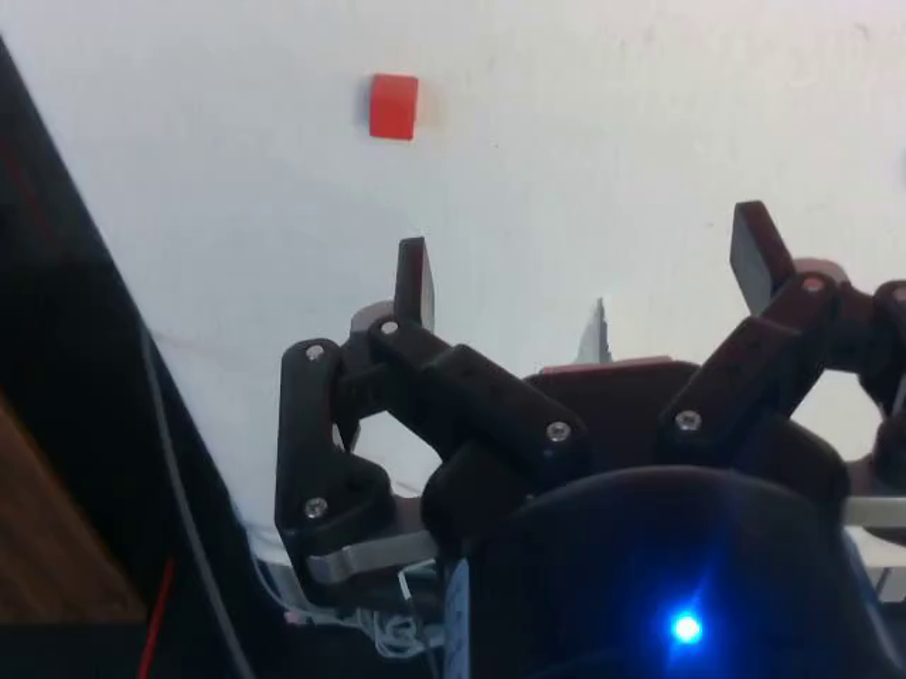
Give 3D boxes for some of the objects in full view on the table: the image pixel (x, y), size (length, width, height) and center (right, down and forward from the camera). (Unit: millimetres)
- red cube: [392, 102]; [30, 30, 29]; [-38, -151, 561] mm

